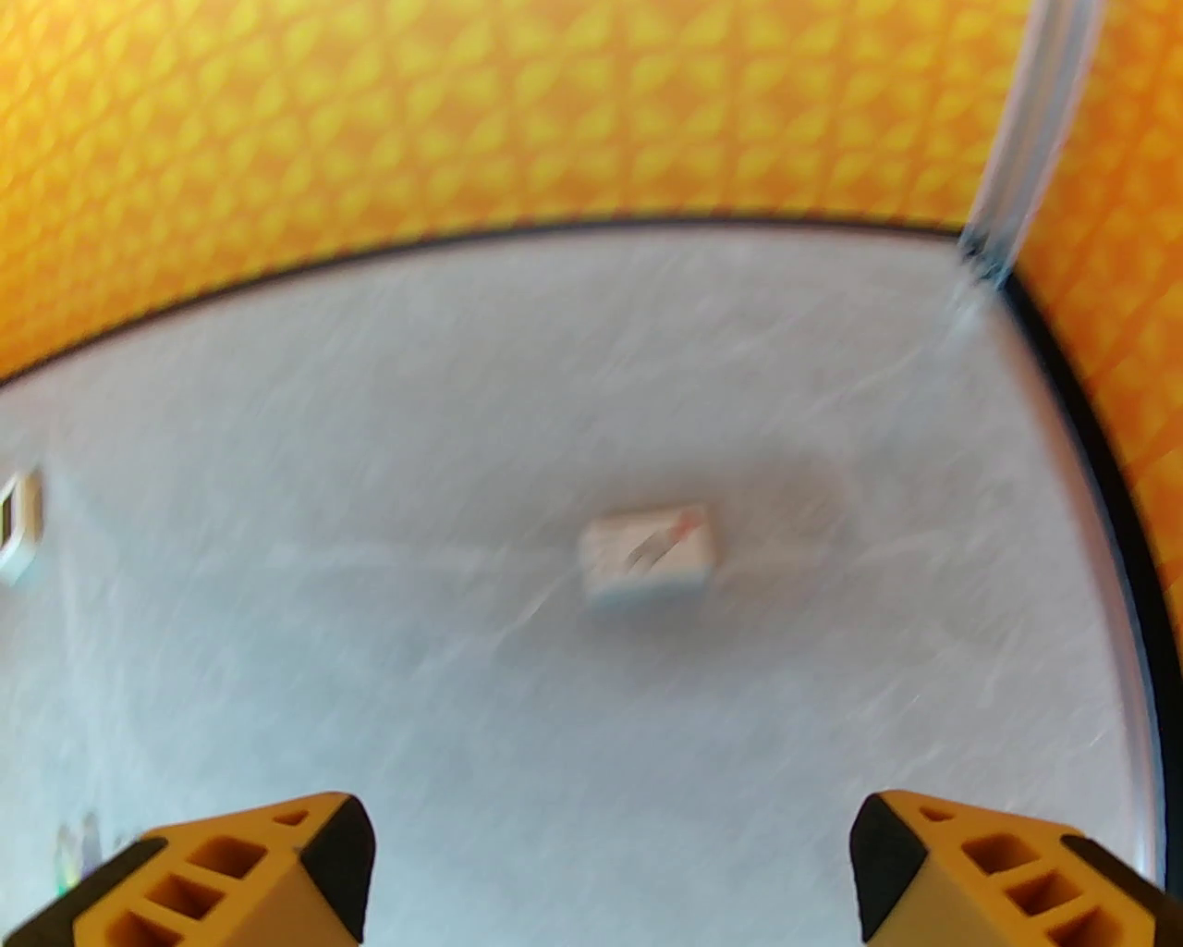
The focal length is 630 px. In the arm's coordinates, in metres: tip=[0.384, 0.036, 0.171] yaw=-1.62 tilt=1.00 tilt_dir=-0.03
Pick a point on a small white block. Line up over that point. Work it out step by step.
Small white block: at (650, 552)
Going straight down, the gripper lands at: (618, 826)
Error right in the image ≈ 0.016 m
Error up in the image ≈ 0.120 m
Image right, in the arm's axes = (cos(yaw), sin(yaw)) = (cos(-1.62), sin(-1.62)) = (-0.049, -0.999)
Image up, in the arm's axes = (-sin(yaw), cos(yaw)) = (0.999, -0.049)
Move = error right × image right + error up × image up = 0.016 × (-0.049, -0.999) + 0.120 × (0.999, -0.049) = (0.119, -0.022) m
Goal = tip + move = (0.384, 0.036) + (0.119, -0.022) = (0.503, 0.014) m
Distance to move = √(0.119² + (-0.022)²) = 0.121 m
Already lined up (within 0.02 m)? 0.121 ≥ 0.02, so no
